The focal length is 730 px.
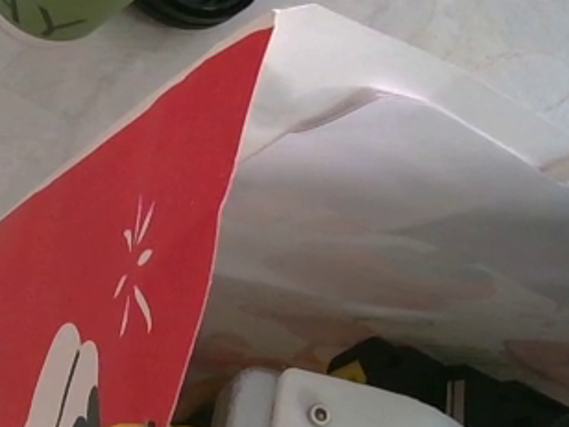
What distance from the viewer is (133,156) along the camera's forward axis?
0.395 ft

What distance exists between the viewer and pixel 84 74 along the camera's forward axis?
356 millimetres

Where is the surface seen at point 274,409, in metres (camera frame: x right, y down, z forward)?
(-0.003, 0.045, 0.172)

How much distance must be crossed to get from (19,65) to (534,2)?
1.358 feet

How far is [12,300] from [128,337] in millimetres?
67

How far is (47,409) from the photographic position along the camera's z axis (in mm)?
117

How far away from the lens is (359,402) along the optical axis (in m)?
0.178

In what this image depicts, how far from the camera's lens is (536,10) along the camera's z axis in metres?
0.588

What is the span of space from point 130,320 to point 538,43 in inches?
21.42

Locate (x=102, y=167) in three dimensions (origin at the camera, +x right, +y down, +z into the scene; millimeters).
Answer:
(-33, -9, 131)

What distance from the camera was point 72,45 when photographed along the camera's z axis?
355 millimetres

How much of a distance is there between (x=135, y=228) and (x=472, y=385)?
14.5 centimetres

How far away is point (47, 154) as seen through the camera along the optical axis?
1.107ft

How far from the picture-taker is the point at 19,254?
0.159 m

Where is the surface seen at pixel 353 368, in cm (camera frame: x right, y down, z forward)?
(2.0, 4.7, 22.9)

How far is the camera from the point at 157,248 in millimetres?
101
